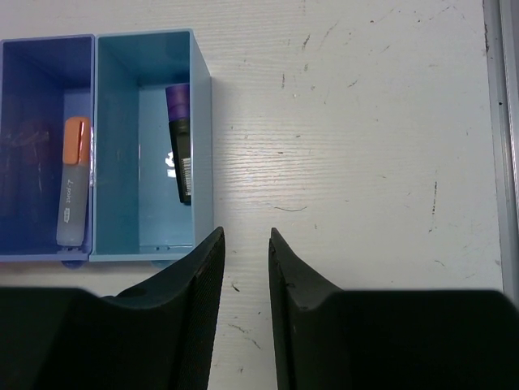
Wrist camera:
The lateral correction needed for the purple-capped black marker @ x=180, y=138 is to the left.
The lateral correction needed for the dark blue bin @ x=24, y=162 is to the left.
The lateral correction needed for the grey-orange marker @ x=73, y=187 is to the left.
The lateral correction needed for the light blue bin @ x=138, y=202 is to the left.
